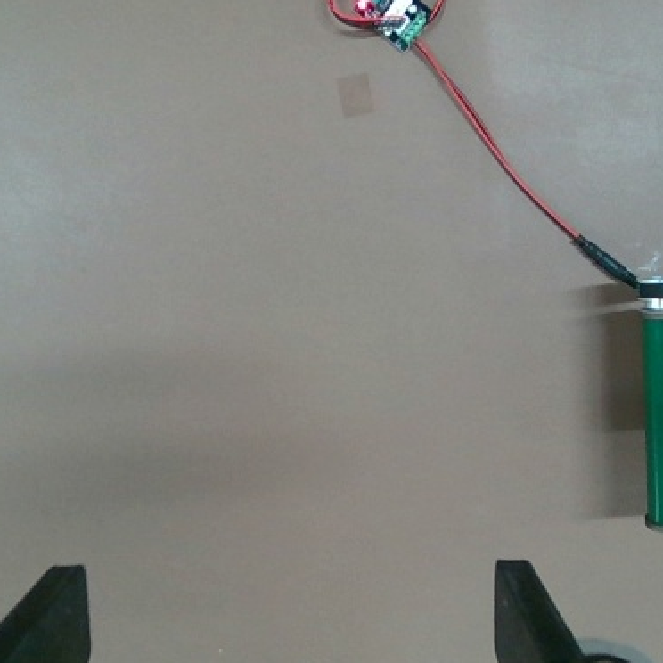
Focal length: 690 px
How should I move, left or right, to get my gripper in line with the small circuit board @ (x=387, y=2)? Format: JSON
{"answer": "right"}
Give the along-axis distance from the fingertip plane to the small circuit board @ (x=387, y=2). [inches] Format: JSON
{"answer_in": 14.3}
